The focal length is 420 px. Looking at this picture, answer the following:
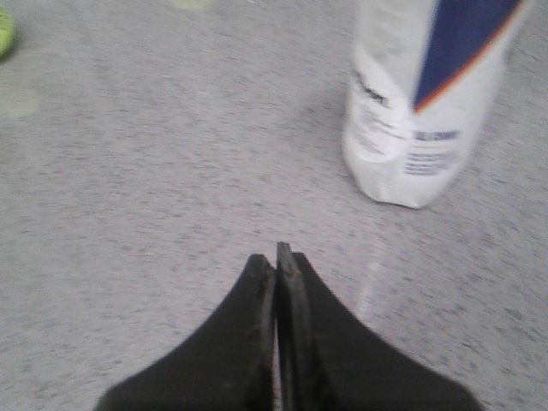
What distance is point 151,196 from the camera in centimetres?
29.2

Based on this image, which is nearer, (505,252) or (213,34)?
(505,252)

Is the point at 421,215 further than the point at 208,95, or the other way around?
the point at 208,95

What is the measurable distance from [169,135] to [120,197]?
64 mm

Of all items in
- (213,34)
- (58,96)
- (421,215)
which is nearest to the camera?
(421,215)

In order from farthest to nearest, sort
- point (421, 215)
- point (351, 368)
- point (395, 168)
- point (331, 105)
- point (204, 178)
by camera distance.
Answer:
point (331, 105), point (204, 178), point (421, 215), point (395, 168), point (351, 368)

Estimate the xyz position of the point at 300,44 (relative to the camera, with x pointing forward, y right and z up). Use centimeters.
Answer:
(38.8, 2.4, 13.1)

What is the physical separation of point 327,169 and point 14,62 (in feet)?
1.079

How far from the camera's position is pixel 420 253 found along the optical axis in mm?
248

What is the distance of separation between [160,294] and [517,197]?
0.747ft

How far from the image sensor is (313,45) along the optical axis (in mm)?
384

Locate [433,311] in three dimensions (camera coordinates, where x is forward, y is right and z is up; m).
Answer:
(0.227, 0.086, -0.067)

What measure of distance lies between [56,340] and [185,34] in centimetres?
29.7

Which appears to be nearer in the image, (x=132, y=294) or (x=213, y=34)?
(x=132, y=294)

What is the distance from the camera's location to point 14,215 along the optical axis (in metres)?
0.292

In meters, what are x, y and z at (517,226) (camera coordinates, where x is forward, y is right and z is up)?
(0.255, 0.146, -0.024)

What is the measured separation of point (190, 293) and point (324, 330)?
0.181 meters

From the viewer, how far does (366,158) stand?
249 mm

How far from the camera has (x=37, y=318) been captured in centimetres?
24.3

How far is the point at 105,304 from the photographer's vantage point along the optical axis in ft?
0.805

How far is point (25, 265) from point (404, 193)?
24.0 cm

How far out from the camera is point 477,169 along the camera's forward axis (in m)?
0.282

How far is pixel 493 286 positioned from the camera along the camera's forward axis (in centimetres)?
23.3
